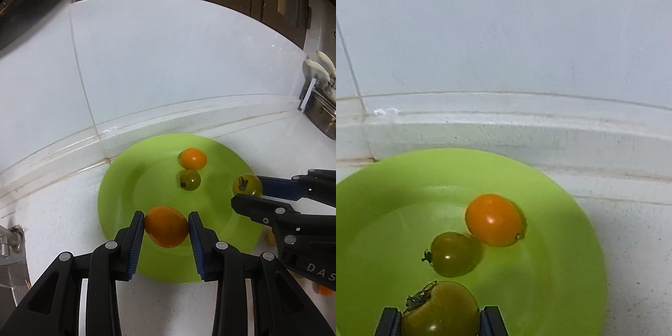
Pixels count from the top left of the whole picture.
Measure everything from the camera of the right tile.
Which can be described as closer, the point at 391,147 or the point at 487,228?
the point at 487,228

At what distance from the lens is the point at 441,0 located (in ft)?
0.775

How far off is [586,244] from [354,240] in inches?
5.77

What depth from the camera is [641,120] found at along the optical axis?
0.849 ft

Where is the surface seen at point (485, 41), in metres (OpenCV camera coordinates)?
(-0.011, -0.103, 0.259)

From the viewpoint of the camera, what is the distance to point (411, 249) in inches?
7.79

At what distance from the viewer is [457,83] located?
28.1 centimetres

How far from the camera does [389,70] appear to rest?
0.910 feet

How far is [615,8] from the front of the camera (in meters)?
0.228

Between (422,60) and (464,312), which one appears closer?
(464,312)

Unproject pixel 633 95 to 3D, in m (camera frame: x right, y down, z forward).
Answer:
(0.111, -0.064, 0.268)

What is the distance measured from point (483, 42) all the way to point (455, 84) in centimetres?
4.5

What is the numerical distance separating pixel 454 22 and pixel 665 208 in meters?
0.213

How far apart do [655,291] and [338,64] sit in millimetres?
313

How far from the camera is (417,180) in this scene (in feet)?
0.766

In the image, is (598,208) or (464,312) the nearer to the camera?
(464,312)

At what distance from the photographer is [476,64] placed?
0.271m
